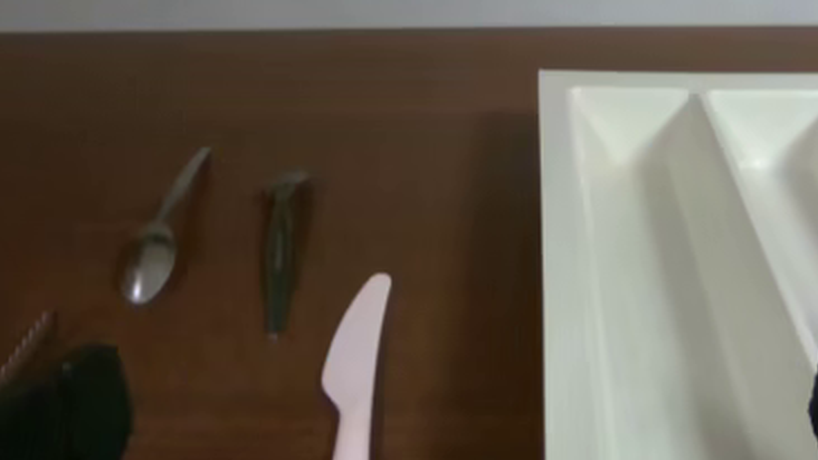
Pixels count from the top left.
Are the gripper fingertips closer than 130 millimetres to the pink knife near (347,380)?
no
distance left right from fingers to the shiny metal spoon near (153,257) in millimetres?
left by 161
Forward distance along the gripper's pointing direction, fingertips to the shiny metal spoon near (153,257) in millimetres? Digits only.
222
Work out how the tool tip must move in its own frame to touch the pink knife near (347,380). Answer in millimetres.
left by 53, down by 156 and forward by 152
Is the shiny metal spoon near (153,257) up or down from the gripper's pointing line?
down
